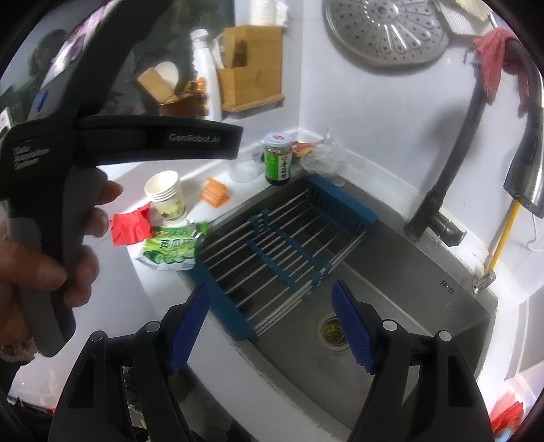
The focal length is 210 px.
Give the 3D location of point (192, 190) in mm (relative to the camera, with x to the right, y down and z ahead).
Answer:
(-193, -99, 480)

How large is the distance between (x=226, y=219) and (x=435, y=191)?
1.390 ft

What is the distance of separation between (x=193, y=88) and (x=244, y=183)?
0.261 m

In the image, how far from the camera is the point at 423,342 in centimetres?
6.5

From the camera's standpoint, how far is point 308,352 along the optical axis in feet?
1.422

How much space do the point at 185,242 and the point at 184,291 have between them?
95 millimetres

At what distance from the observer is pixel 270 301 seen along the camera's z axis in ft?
1.281

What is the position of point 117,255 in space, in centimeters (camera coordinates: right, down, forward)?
(-39.7, 6.3, 43.2)

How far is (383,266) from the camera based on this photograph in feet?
1.549

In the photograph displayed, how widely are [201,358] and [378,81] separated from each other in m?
0.649

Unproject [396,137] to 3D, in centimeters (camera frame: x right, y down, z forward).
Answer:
(30.5, -22.7, 40.7)

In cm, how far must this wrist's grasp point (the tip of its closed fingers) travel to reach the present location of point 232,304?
20.5

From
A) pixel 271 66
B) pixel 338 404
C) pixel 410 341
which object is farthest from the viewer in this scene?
pixel 271 66

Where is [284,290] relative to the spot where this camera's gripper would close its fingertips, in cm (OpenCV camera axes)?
(2.6, 8.2, 27.6)

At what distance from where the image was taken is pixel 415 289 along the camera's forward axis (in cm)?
41.7

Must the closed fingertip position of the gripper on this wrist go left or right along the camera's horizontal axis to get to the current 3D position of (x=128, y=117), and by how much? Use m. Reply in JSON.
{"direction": "left", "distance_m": 0.057}

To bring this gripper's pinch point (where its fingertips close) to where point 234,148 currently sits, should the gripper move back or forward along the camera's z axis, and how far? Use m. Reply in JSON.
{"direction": "back", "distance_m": 0.022}

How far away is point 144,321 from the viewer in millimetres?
644

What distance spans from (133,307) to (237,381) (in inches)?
21.24

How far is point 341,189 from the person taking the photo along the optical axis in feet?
1.591

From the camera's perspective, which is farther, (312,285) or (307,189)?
(307,189)

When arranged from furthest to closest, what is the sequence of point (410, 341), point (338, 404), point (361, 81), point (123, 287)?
point (123, 287) > point (361, 81) > point (338, 404) > point (410, 341)

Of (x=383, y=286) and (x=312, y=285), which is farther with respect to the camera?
(x=383, y=286)

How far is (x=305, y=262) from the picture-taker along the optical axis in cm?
44.4

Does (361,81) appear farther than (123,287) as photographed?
No

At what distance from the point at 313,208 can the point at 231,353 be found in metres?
0.405

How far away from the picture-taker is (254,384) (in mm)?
232
